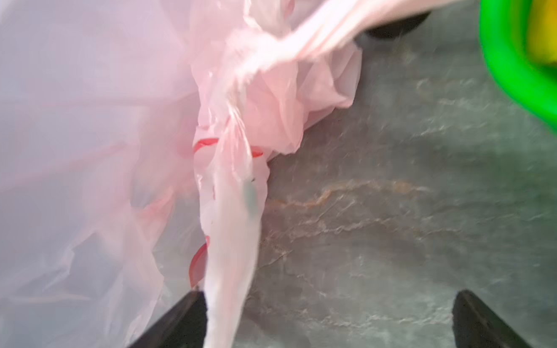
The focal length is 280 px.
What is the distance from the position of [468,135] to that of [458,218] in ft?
0.215

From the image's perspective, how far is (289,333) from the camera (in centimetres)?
26.1

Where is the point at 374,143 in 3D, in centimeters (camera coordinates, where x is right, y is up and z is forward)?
(9.6, 2.9, 26.7)

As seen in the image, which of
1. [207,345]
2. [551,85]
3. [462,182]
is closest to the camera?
[551,85]

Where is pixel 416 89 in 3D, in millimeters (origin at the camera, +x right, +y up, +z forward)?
(136, 78, 255)

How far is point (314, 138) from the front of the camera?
1.036 feet

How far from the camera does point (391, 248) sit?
0.226 metres

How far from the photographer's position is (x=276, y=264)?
0.293m

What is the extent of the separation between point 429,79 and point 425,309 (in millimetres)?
189

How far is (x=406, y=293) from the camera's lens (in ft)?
0.685

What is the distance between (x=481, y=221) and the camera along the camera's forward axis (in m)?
0.190

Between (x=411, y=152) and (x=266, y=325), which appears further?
(x=266, y=325)

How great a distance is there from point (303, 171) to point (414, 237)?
134mm

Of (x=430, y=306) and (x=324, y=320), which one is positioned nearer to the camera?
(x=430, y=306)

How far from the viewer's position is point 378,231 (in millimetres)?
237

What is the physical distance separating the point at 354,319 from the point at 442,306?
0.225 feet

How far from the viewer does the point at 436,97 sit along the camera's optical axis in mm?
239

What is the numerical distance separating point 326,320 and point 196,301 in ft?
0.579

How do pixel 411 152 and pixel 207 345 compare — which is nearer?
pixel 207 345

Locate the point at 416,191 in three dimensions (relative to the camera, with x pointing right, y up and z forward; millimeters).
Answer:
(118, -14, 226)

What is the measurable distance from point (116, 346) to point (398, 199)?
0.236 metres

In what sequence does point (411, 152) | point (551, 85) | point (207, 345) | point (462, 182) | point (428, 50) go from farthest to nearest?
point (428, 50) → point (411, 152) → point (462, 182) → point (207, 345) → point (551, 85)

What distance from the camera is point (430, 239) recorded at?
0.685ft
